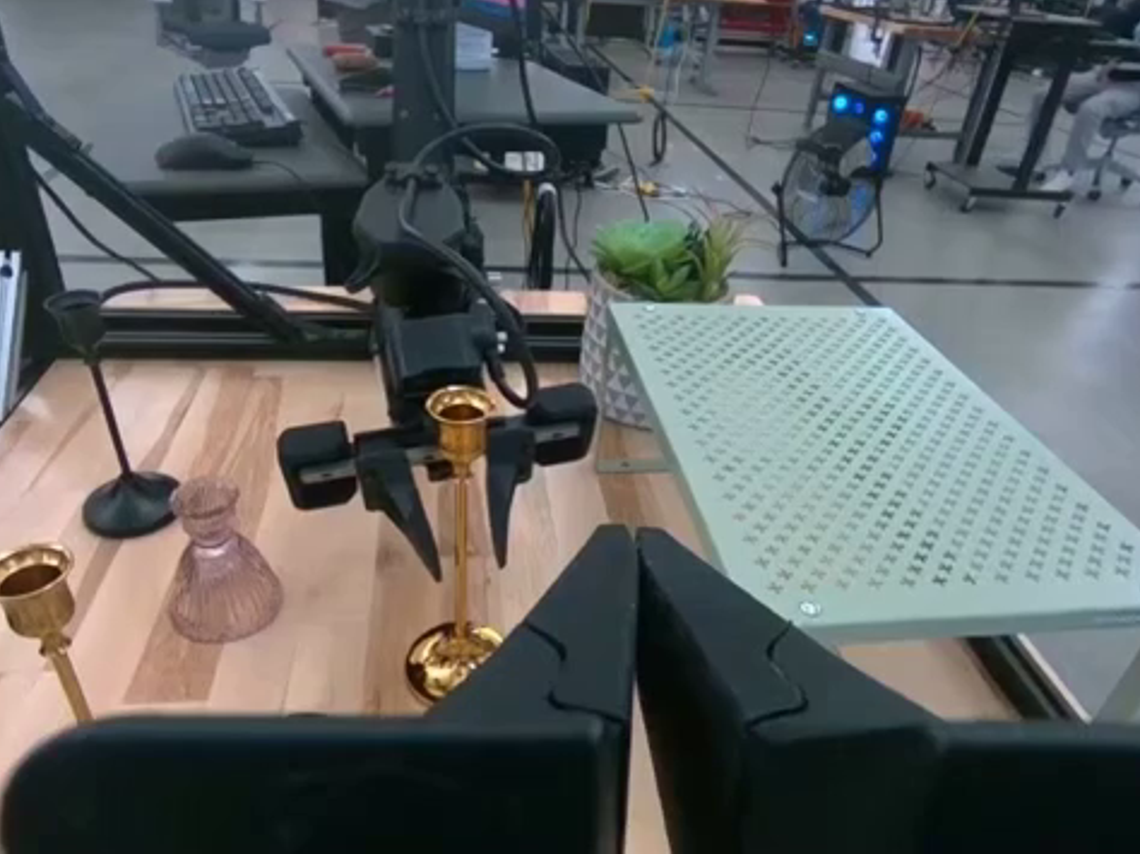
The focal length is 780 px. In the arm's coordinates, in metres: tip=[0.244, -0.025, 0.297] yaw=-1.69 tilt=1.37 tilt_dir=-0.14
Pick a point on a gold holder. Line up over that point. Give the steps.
Gold holder: pixel (20, 580)
Spot straight below the gripper: below the image
Offset right in the image ≈ -0.214 m
Offset up in the image ≈ 0.148 m
Image right, in the arm's axes = (cos(yaw), sin(yaw)) = (cos(-1.69), sin(-1.69)) = (-0.119, -0.993)
Image up, in the arm's axes = (-sin(yaw), cos(yaw)) = (0.993, -0.119)
Move = offset right · image right + offset up · image up = -0.214 · (-0.119, -0.993) + 0.148 · (0.993, -0.119) = (0.172, 0.195) m
New position = tip + move = (0.244, -0.025) + (0.172, 0.195) = (0.416, 0.170) m
Distance to move = √(0.172² + 0.195²) = 0.260 m
Lined up before moving (within 0.02 m)? 0.260 ≥ 0.02, so no
